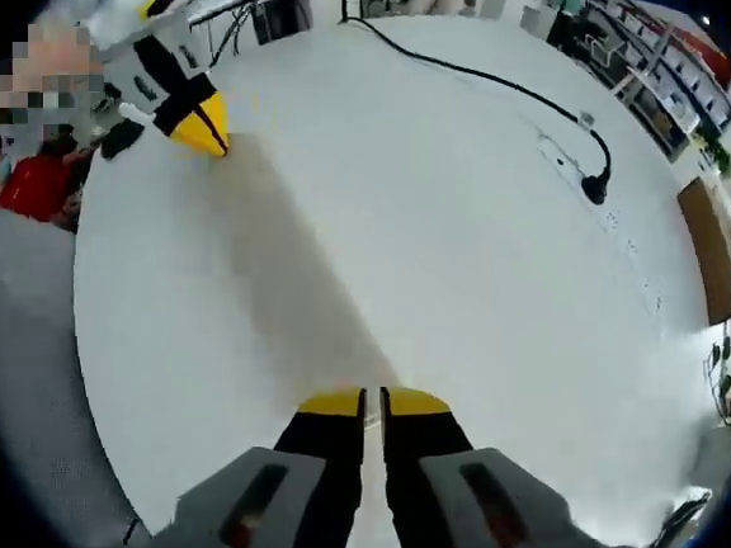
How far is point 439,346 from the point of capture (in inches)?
6.64

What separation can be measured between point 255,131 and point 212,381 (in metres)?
0.242

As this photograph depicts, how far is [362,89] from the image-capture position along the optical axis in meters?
0.267

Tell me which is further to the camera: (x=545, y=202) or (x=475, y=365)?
(x=545, y=202)

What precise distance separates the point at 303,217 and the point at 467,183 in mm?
144

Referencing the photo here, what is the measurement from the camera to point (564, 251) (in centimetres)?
19.7

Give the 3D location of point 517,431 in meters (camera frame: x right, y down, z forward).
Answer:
(0.108, 0.114, 0.145)

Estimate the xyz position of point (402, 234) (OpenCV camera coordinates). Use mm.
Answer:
(28, -30, 197)

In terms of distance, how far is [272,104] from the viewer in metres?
0.258

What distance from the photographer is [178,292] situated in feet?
0.579

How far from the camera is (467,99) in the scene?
269mm

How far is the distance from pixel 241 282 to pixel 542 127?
392 millimetres

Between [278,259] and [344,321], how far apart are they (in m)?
0.066

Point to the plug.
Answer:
(595, 187)

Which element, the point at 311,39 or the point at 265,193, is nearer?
the point at 265,193

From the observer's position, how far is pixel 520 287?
0.604 ft

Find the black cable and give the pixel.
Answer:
(468, 70)

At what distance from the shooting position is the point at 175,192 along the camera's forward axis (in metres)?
0.213

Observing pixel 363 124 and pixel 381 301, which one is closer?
pixel 381 301
